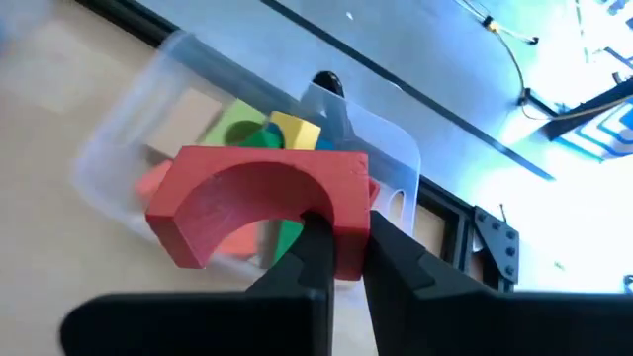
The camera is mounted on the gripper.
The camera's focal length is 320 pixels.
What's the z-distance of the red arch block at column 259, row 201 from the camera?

roughly 117 millimeters

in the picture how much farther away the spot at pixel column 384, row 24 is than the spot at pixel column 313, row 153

roughly 1824 millimeters

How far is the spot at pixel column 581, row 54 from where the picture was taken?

roughly 2876 millimeters

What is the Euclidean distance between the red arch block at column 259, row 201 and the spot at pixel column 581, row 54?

roughly 3835 millimeters

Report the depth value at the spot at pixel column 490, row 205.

roughly 1661 millimeters

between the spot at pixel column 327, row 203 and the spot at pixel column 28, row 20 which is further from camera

the spot at pixel column 28, row 20

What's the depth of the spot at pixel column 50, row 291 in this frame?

roughly 193 millimeters

